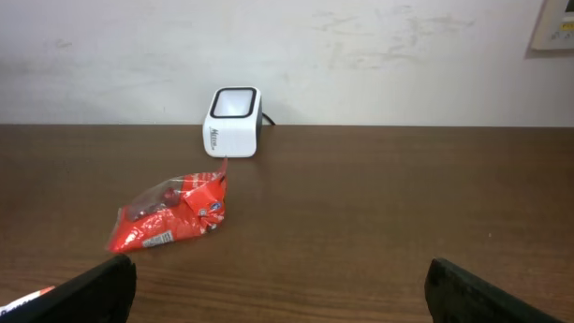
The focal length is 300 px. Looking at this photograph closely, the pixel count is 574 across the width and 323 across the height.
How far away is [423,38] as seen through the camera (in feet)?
1.745

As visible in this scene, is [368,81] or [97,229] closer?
[97,229]

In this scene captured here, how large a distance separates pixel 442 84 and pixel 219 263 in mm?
503

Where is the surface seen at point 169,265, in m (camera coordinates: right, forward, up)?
(-0.124, 0.317, -0.110)

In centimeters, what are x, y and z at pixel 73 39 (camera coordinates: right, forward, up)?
(-43.9, 60.7, 25.0)

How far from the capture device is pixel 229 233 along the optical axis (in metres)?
0.358

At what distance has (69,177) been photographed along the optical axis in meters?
0.485

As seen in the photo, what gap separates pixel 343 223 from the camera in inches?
14.43

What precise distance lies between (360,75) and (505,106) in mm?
276

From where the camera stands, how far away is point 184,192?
337mm

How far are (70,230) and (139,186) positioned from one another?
10.9 cm

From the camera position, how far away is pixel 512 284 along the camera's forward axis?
28.5 centimetres

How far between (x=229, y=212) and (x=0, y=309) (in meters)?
0.237

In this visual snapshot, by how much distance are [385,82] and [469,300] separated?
0.555 meters

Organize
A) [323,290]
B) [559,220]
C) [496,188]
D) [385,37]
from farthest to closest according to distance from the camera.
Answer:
[385,37], [496,188], [559,220], [323,290]

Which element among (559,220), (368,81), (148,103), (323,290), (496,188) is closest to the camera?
(323,290)

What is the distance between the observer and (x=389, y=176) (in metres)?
0.453

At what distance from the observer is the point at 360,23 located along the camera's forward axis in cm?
53.3

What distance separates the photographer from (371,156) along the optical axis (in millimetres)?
508

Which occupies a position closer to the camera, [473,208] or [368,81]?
[473,208]

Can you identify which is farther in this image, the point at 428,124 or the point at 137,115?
the point at 137,115

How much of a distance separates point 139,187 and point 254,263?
24.2 cm

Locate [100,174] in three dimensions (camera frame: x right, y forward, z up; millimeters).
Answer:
(-308, 490, -22)
